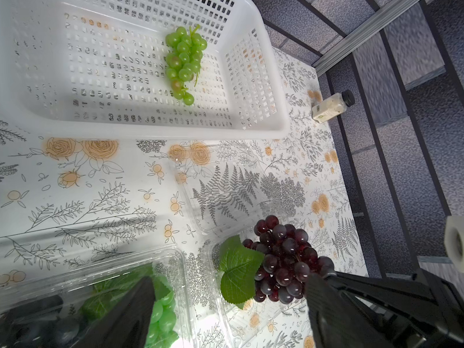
closest to end effector among the green leaf near (241, 259) and the white perforated basket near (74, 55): green leaf
lateral correction for the container near (72, 285) (m; use signs: + is right): -0.17
end effector to the container near (72, 285) axial (m): 0.08
